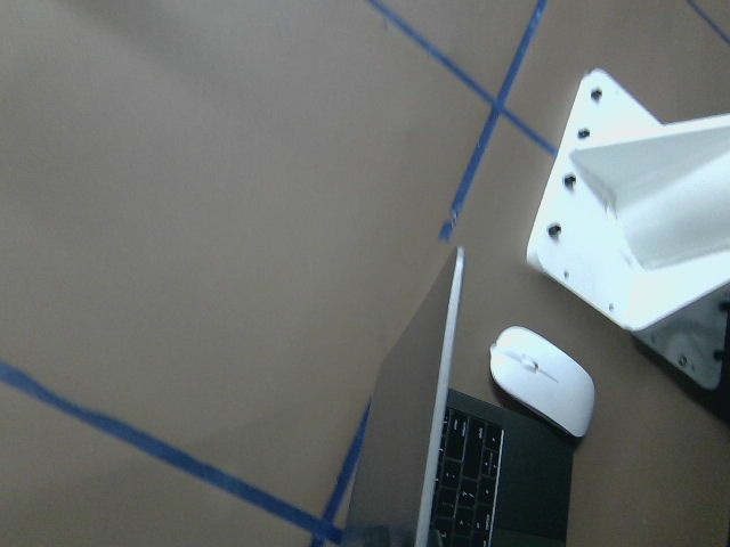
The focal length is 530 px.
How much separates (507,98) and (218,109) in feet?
0.936

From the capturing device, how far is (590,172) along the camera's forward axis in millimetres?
526

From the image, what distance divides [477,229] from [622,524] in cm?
28.7

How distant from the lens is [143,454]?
31.6cm

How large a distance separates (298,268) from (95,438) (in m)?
0.167

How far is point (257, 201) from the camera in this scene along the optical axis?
0.384 meters

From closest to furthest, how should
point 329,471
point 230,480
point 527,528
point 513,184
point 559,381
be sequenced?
point 230,480 → point 329,471 → point 527,528 → point 559,381 → point 513,184

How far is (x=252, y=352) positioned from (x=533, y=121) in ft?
1.189

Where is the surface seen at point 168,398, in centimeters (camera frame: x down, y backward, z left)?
(7.5, -32.8, 12.2)

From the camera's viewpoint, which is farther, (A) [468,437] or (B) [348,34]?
(B) [348,34]

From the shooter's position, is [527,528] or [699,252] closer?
[527,528]

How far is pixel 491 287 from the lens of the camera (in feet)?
1.507

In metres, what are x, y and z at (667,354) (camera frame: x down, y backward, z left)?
(0.078, -0.524, -0.299)

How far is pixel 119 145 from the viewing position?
0.350 m

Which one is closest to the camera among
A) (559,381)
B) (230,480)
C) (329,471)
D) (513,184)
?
(230,480)

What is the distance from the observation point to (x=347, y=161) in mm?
425

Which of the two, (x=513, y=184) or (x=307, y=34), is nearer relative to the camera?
(x=307, y=34)

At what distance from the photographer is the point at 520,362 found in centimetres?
43.7

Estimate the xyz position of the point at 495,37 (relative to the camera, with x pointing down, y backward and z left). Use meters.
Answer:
(-0.241, -0.534, -0.131)

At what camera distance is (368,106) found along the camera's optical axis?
0.447 meters

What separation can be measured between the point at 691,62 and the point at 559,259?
417 millimetres

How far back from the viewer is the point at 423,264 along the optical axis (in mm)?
435

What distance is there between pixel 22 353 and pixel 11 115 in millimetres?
147
